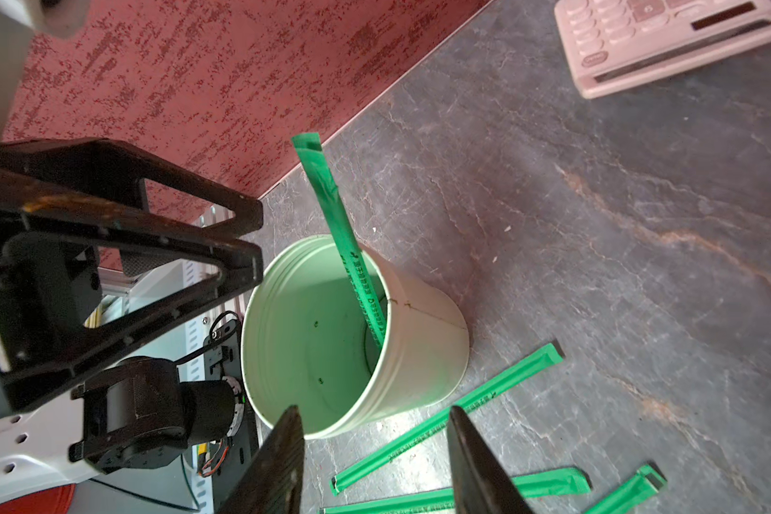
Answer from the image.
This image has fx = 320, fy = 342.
1. Let me know the depth of the laid straw at pixel column 558, row 482.
roughly 22.2 centimetres
2. Let me know the depth of the pink calculator at pixel column 645, row 26.
roughly 25.3 centimetres
3. Let me know the depth of the green straw at pixel column 545, row 357.
roughly 24.5 centimetres
